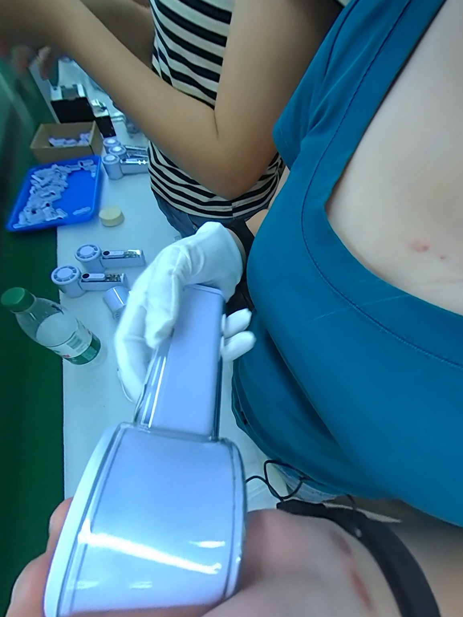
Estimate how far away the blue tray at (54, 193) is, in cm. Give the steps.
Endpoints: (7, 228), (100, 157)
True size ≈ 37.4 cm
Apparent size = √((100 - 7)² + (228 - 157)²) = 117 px
Focal length ≈ 250 px
Distance from the camera = focal length · true size / apparent size = 250 · 37.4 / 117 = 79.9 cm
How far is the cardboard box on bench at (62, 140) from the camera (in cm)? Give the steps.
Endpoints: (30, 145), (102, 137)
True size ≈ 26.5 cm
Apparent size = √((102 - 30)² + (145 - 137)²) = 72 px
Distance from the camera = focal length · true size / apparent size = 250 · 26.5 / 72 = 92.0 cm
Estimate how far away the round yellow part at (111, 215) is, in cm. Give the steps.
Endpoints: (99, 216), (124, 216)
True size ≈ 7.5 cm
Apparent size = 124 - 99 = 25 px
Distance from the camera = focal length · true size / apparent size = 250 · 7.5 / 25 = 75.0 cm
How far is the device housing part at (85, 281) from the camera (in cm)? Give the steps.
Endpoints: (52, 280), (127, 280)
True size ≈ 17.8 cm
Apparent size = 127 - 52 = 75 px
Distance from the camera = focal length · true size / apparent size = 250 · 17.8 / 75 = 59.3 cm
